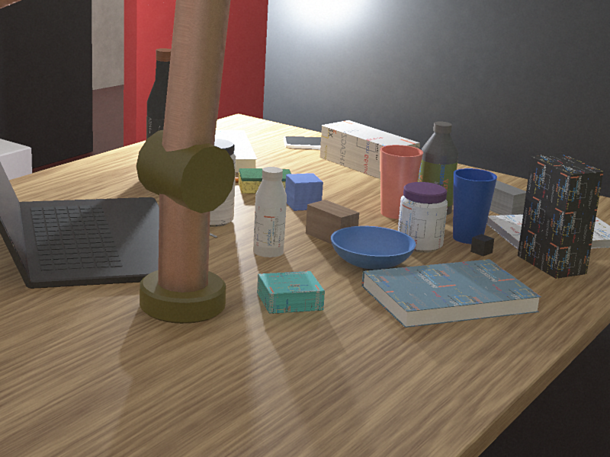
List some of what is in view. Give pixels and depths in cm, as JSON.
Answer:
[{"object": "cup", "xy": [396, 175], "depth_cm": 177.7}]

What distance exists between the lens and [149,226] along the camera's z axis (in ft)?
5.483

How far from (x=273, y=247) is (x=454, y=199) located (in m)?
0.310

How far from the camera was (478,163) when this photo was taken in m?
2.249

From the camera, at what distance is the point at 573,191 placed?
155.5 centimetres

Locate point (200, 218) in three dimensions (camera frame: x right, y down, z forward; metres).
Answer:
(-0.132, -0.013, 1.361)

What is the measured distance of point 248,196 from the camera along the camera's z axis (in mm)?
1873

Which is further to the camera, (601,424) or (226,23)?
(601,424)

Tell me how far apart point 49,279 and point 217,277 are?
23.0cm

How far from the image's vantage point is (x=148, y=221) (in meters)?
1.693

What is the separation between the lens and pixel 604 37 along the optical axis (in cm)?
203.7

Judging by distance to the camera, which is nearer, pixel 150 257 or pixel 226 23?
pixel 226 23

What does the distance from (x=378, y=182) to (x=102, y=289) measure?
691 millimetres

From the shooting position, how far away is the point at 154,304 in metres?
1.376

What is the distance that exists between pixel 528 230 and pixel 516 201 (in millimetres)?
200

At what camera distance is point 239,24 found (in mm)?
3131

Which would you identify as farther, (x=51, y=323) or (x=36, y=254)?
(x=36, y=254)

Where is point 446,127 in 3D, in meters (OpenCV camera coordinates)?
(0.236, -0.169, 1.801)
